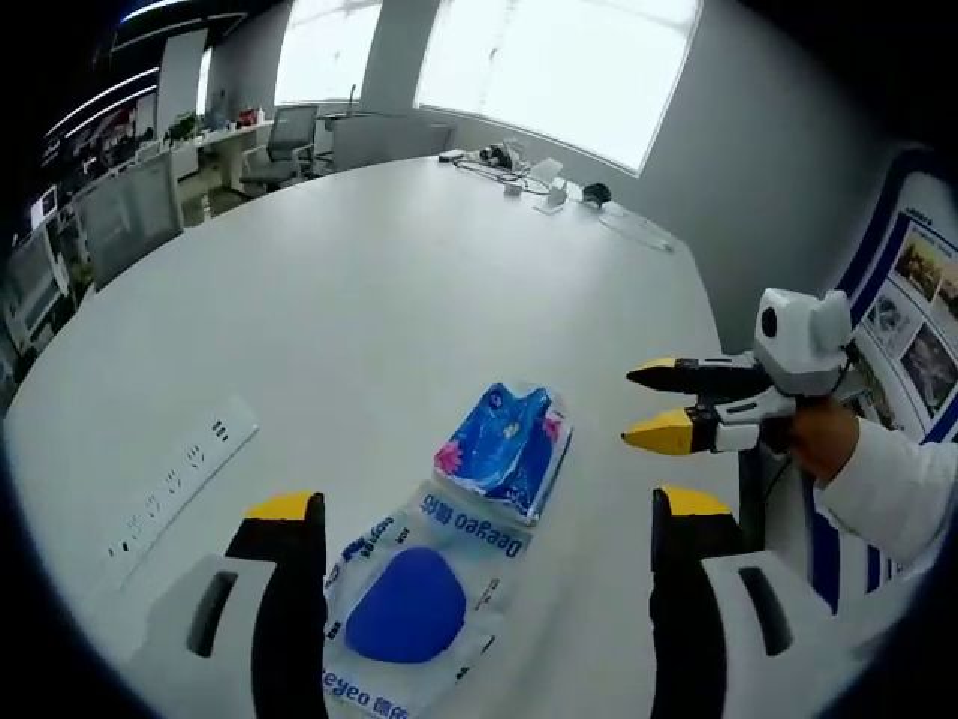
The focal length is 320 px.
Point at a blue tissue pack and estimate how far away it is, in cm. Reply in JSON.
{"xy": [503, 456], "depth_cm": 28.0}
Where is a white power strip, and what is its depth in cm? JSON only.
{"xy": [228, 427], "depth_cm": 23.4}
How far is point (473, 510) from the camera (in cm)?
22.9
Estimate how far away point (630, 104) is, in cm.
130.7
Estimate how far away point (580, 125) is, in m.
1.544
